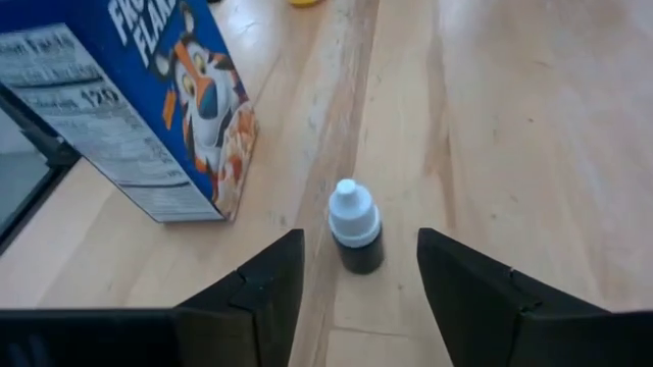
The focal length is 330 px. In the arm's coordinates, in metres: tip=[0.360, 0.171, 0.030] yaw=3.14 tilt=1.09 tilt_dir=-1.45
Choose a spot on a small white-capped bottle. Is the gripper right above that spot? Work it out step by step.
Small white-capped bottle: pixel (355, 226)
Where the gripper would land: (360, 242)
Offset right in the picture ≈ 0.000 m
Offset up in the picture ≈ 0.003 m
Picture right, in the arm's axes = (cos(yaw), sin(yaw)) = (cos(3.14), sin(3.14)) = (-1.000, 0.002)
Picture up, in the arm's axes = (-sin(yaw), cos(yaw)) = (-0.002, -1.000)
Move = offset right × picture right + offset up × picture up = 0.000 × (-1.000, 0.002) + 0.003 × (-0.002, -1.000) = (0.000, -0.003) m
Target = tip + move = (0.360, 0.171) + (0.000, -0.003) = (0.360, 0.168) m
Length of the move = √(0.000² + (-0.003)²) = 0.003 m
Lined up (within 0.02 m)? 0.003 < 0.02, so yes
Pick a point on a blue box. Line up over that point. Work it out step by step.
Blue box: pixel (143, 112)
Where the gripper would land: (360, 242)
Offset right in the picture ≈ -0.061 m
Offset up in the picture ≈ 0.029 m
Picture right, in the arm's axes = (cos(yaw), sin(yaw)) = (cos(3.14), sin(3.14)) = (-1.000, 0.002)
Picture up, in the arm's axes = (-sin(yaw), cos(yaw)) = (-0.002, -1.000)
Move = offset right × picture right + offset up × picture up = -0.061 × (-1.000, 0.002) + 0.029 × (-0.002, -1.000) = (0.061, -0.029) m
Target = tip + move = (0.360, 0.171) + (0.061, -0.029) = (0.421, 0.142) m
Length of the move = √(0.061² + (-0.029)²) = 0.068 m
Lined up already (within 0.02 m)? 0.068 ≥ 0.02, so no
